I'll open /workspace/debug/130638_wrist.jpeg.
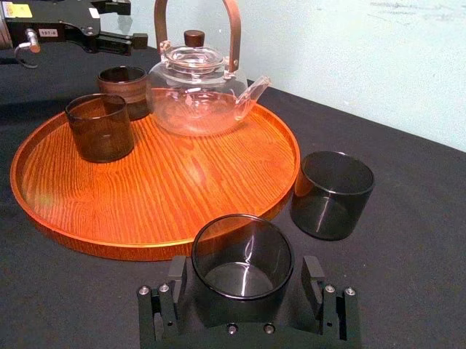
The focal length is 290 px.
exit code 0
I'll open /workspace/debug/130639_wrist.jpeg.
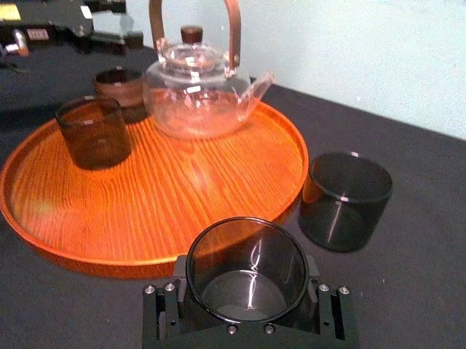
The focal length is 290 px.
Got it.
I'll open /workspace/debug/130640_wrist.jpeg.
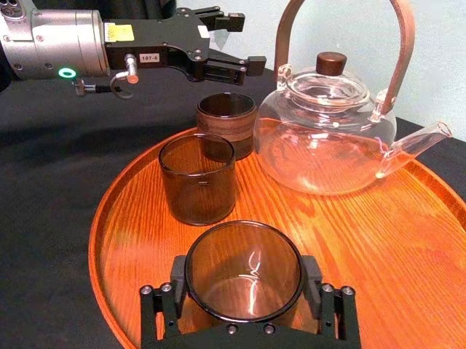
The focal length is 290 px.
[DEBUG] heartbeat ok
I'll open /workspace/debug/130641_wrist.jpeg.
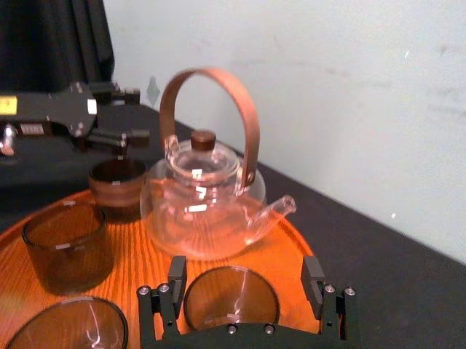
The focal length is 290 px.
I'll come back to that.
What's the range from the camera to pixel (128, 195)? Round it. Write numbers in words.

thirty-three centimetres

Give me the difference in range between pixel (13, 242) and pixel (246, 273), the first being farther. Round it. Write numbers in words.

nine centimetres

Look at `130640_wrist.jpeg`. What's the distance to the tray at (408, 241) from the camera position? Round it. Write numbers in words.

twenty-four centimetres

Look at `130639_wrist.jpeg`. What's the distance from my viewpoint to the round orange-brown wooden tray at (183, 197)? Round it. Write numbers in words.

twenty-nine centimetres

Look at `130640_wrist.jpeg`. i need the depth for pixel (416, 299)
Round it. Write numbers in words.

twenty centimetres

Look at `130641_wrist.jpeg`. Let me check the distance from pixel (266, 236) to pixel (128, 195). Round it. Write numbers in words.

seventeen centimetres

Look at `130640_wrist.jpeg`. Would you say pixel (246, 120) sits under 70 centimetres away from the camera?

yes

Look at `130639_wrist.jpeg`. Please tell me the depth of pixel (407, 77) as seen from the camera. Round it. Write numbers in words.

forty centimetres

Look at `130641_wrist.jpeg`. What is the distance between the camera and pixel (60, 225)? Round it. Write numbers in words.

twenty-nine centimetres

